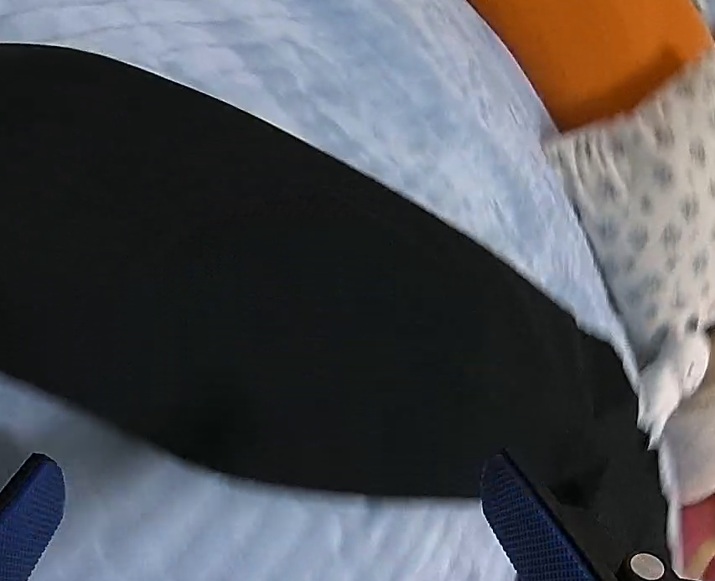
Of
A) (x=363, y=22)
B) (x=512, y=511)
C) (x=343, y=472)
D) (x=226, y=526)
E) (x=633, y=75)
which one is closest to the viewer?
(x=512, y=511)

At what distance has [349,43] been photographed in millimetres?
273

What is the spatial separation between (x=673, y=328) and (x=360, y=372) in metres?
0.76

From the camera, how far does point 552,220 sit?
540 millimetres

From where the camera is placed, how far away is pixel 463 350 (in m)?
0.23

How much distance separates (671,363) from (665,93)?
41.9 cm

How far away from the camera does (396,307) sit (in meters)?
0.20

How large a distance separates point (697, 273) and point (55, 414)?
0.85 meters

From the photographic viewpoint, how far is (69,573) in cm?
9.6

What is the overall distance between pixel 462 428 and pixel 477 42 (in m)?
0.59

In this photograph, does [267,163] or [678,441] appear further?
[678,441]

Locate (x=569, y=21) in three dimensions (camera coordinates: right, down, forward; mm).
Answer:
(363, -434, 718)

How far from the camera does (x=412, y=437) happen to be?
0.20 meters

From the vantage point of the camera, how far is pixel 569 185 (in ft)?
2.37

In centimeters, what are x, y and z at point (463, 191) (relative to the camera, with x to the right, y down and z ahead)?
(6.9, -6.3, 32.8)

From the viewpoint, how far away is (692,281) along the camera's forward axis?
2.294ft

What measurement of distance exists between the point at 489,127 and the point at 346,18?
0.22m

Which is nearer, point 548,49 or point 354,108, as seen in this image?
point 354,108

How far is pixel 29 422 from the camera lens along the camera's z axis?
0.10 m

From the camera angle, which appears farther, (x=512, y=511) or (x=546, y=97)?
(x=546, y=97)

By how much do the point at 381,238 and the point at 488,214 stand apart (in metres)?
0.17

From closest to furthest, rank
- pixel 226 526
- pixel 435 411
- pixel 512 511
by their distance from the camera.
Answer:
pixel 512 511, pixel 226 526, pixel 435 411

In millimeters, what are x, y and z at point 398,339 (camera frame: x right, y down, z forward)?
(16, 19, 199)
